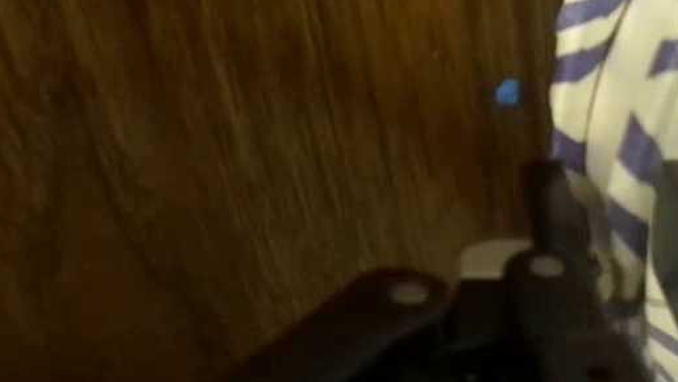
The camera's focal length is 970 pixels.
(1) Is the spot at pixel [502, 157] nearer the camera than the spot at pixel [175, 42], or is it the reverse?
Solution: The spot at pixel [175, 42]
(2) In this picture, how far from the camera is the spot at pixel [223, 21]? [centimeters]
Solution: About 17.7 centimeters
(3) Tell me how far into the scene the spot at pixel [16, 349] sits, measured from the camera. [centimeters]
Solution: About 19.5 centimeters
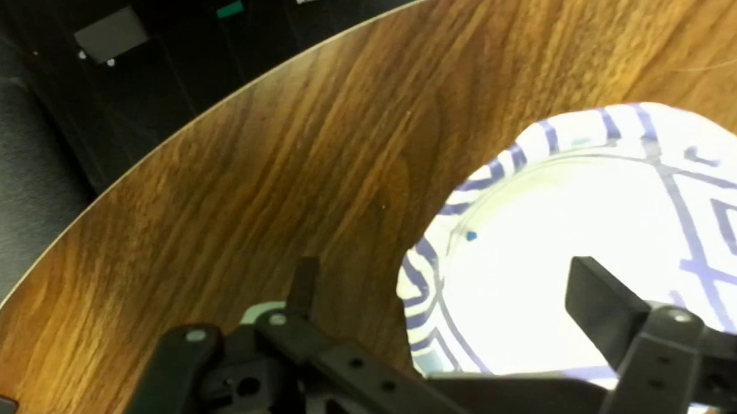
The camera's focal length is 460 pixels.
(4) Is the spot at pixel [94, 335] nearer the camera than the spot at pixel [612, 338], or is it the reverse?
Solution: The spot at pixel [612, 338]
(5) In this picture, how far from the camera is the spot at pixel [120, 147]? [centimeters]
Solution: About 103.3 centimeters
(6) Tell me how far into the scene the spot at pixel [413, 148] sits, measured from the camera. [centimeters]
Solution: About 18.5 centimeters
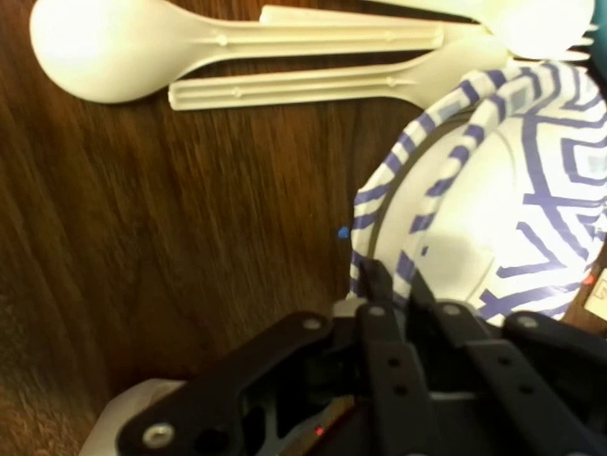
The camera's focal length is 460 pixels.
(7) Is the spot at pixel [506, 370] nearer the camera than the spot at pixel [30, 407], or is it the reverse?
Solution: The spot at pixel [506, 370]
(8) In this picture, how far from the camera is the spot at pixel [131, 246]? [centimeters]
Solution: About 18.1 centimeters
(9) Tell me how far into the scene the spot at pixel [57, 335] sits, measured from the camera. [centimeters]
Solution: About 18.2 centimeters
